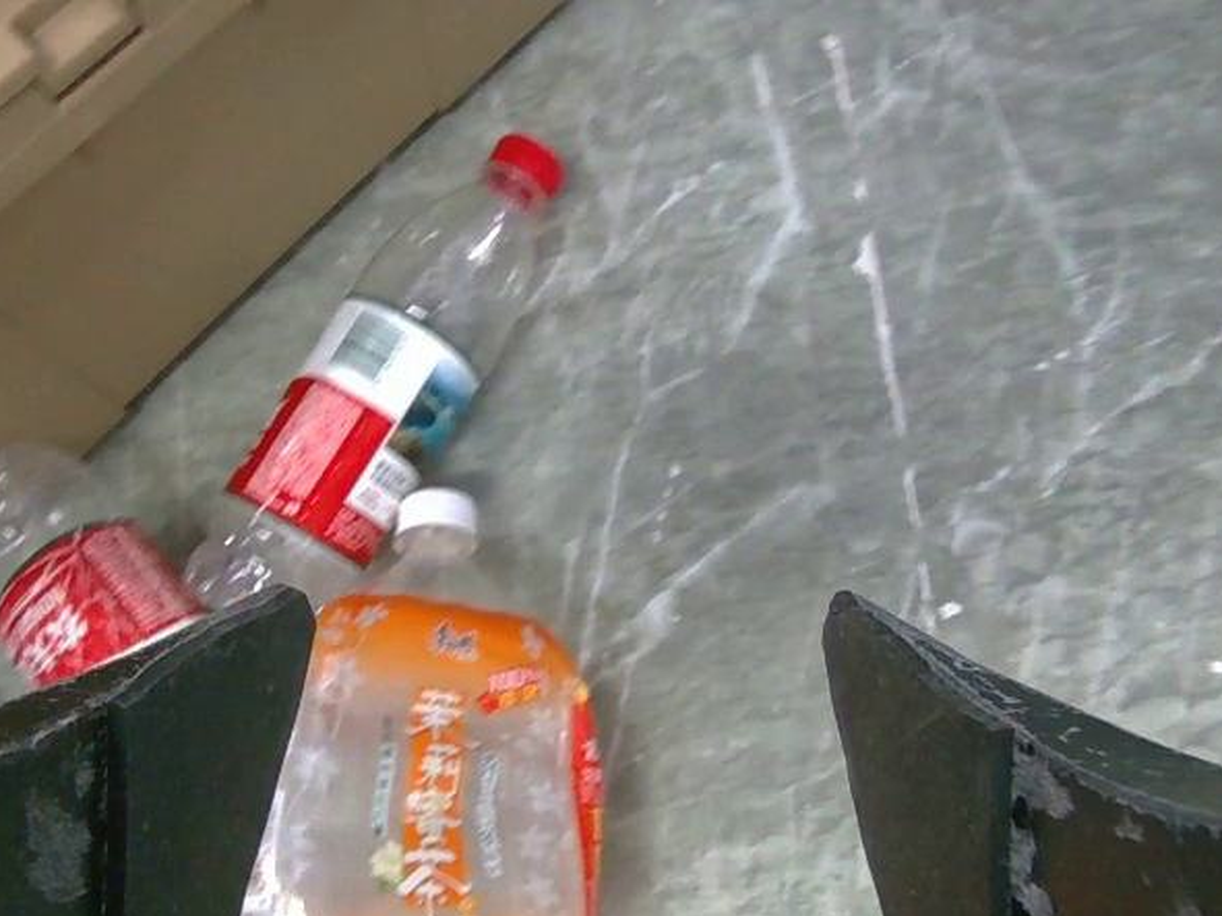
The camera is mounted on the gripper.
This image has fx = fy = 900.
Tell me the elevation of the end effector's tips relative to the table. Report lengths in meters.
0.22
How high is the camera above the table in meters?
0.37
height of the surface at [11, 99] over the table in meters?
0.18
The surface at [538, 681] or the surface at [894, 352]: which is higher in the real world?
surface at [538, 681]
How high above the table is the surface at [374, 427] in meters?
0.06
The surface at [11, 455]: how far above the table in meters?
0.05
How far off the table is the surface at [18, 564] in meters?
0.06
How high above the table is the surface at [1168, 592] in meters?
0.00
